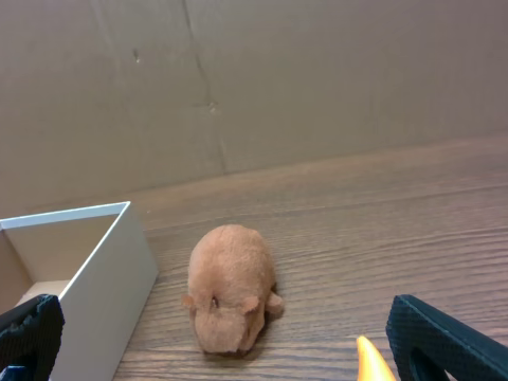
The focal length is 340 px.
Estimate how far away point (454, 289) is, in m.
0.303
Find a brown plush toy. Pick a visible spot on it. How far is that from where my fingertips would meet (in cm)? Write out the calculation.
Where the fingertips would meet: at (219, 315), depth ≈ 9.5 cm
Brown plush toy: at (229, 300), depth ≈ 27.1 cm
Ahead = object depth − fingertip depth = 27.1 − 9.5 = 17.6 cm
Right of the fingertips ≈ 0.7 cm
Down from the fingertips ≈ 5.3 cm
Distance = √(ahead² + right² + down²) = √(17.6² + 0.7² + 5.3²) = 18.4 cm
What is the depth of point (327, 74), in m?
0.540
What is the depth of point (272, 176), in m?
0.593
